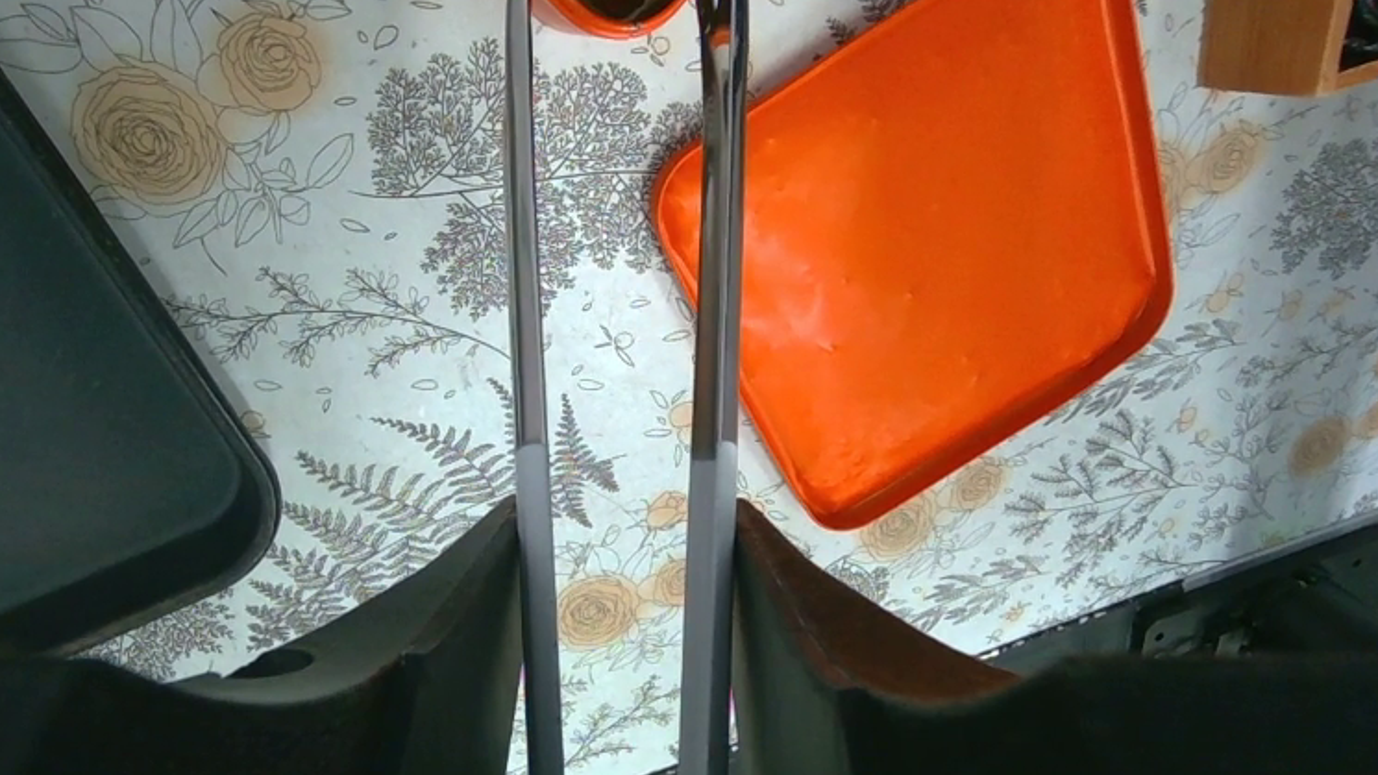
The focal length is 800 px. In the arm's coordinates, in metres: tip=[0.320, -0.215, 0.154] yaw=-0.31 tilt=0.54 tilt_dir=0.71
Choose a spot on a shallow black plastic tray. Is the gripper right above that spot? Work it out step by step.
Shallow black plastic tray: at (84, 513)
Where the gripper would land: (508, 300)
Error right in the picture ≈ -0.147 m
Error up in the picture ≈ -0.064 m
Picture right, in the arm's axes = (cos(yaw), sin(yaw)) = (cos(-0.31), sin(-0.31)) = (0.952, -0.305)
Picture up, in the arm's axes = (-sin(yaw), cos(yaw)) = (0.305, 0.952)
Move = error right · picture right + error up · picture up = -0.147 · (0.952, -0.305) + (-0.064) · (0.305, 0.952) = (-0.159, -0.016) m
Target = tip + move = (0.320, -0.215) + (-0.159, -0.016) = (0.161, -0.231) m
Distance to move = √((-0.159)² + (-0.016)²) = 0.160 m
Lined up (within 0.02 m)? 0.160 ≥ 0.02, so no
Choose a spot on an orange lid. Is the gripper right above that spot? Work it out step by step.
Orange lid: at (960, 252)
Where the gripper would land: (508, 300)
Error right in the picture ≈ 0.177 m
Error up in the picture ≈ 0.008 m
Picture right, in the arm's axes = (cos(yaw), sin(yaw)) = (cos(-0.31), sin(-0.31)) = (0.952, -0.305)
Picture up, in the arm's axes = (-sin(yaw), cos(yaw)) = (0.305, 0.952)
Move = error right · picture right + error up · picture up = 0.177 · (0.952, -0.305) + 0.008 · (0.305, 0.952) = (0.171, -0.046) m
Target = tip + move = (0.320, -0.215) + (0.171, -0.046) = (0.491, -0.261) m
Distance to move = √(0.171² + (-0.046)²) = 0.177 m
Lined up (within 0.02 m)? 0.177 ≥ 0.02, so no
